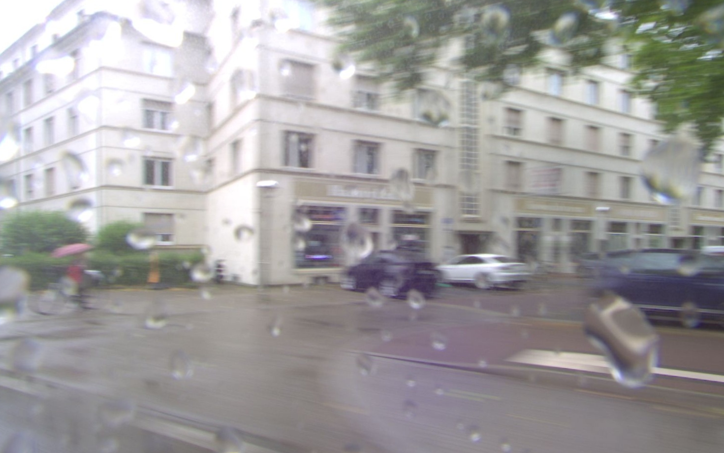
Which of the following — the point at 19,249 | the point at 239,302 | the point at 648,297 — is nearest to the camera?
the point at 648,297

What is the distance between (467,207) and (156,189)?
1784cm

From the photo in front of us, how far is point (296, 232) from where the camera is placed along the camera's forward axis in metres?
21.7

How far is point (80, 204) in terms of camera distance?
27763mm

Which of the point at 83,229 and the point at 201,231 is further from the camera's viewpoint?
the point at 201,231

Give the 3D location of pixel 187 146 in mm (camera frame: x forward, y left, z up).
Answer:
(27990, 9909, 4352)

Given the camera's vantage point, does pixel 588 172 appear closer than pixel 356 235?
No

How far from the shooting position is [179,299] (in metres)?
15.4

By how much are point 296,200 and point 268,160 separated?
6.67ft

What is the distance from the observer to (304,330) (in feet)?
30.1

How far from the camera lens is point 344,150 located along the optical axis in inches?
898

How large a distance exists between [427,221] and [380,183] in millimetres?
3576

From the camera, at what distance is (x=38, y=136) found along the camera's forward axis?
3220cm

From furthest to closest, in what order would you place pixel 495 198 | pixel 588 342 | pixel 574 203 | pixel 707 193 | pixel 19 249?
pixel 707 193 → pixel 574 203 → pixel 495 198 → pixel 19 249 → pixel 588 342

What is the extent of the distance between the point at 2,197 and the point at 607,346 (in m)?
43.0

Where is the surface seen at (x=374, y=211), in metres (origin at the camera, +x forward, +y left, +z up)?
(23.80, -0.60, 0.69)

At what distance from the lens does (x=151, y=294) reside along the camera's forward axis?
1657cm

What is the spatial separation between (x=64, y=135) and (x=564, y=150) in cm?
3072

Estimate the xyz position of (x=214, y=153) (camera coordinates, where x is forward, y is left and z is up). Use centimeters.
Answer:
(2719, 816, 387)

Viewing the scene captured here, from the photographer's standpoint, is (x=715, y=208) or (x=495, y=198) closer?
(x=495, y=198)

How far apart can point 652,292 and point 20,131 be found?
3929cm

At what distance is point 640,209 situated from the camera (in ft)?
115

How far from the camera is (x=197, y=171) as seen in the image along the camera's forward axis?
92.6 ft
